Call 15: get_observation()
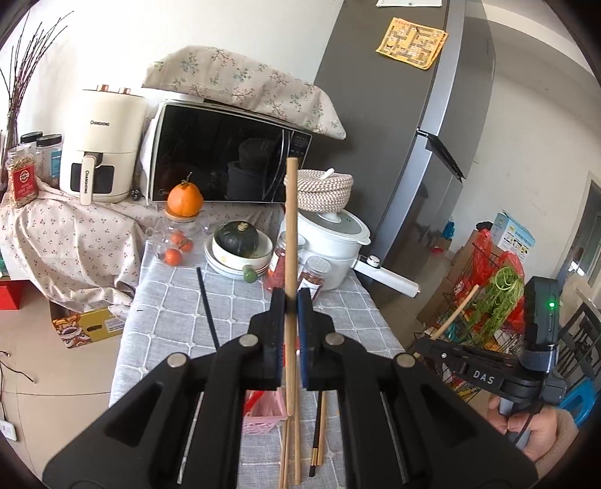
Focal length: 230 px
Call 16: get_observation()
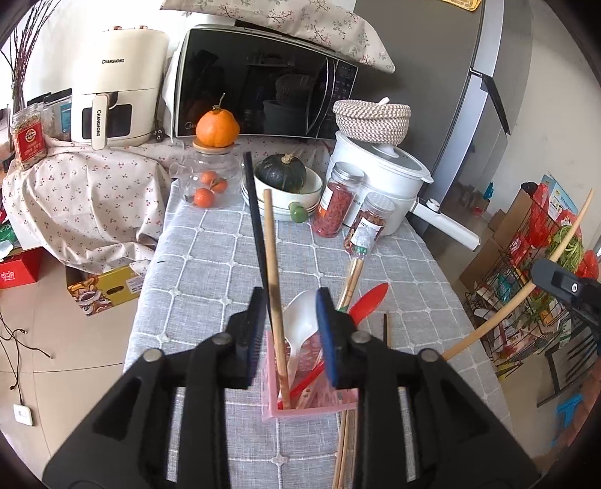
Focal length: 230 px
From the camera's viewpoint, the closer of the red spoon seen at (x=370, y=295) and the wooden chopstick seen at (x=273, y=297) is the wooden chopstick.
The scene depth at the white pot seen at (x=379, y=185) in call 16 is 41.1 cm.
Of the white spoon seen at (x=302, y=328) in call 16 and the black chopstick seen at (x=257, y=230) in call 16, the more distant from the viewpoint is the white spoon.
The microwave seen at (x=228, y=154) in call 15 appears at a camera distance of 55.7 cm.
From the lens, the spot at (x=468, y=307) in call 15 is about 48.8 cm away.
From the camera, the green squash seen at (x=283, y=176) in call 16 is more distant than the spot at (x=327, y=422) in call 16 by 23.4 cm.
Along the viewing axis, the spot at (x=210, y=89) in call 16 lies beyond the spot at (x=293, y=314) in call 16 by 20.7 cm.
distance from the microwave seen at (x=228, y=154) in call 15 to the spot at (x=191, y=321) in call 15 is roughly 41.1 cm
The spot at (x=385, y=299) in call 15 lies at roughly 106.0 cm from the camera.
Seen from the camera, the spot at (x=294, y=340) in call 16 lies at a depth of 18.0 cm.
